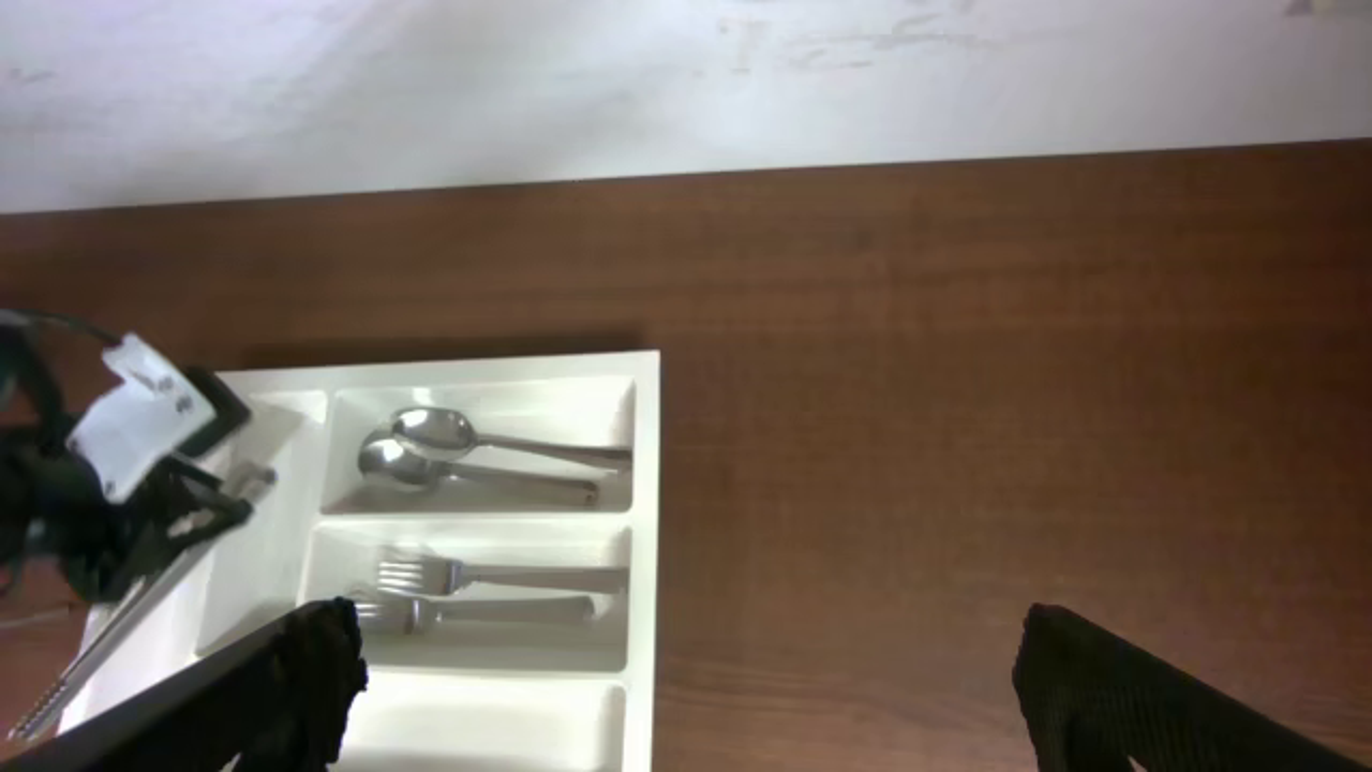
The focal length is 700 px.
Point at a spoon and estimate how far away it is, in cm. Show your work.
Position in the image: (431, 427)
Opposite edges: (392, 421), (616, 471)
Span in pixels = √((616 − 392)² + (471 − 421)²) = 230 px
Actual span ≈ 18.1 cm
Depth = focal length × actual span / span in pixels = 700 × 18.1 / 230 = 55.1 cm
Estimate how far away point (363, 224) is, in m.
0.65
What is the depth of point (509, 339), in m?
0.58
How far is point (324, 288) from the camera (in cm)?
63.4
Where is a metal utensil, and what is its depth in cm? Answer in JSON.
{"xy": [393, 614], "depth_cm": 52.0}
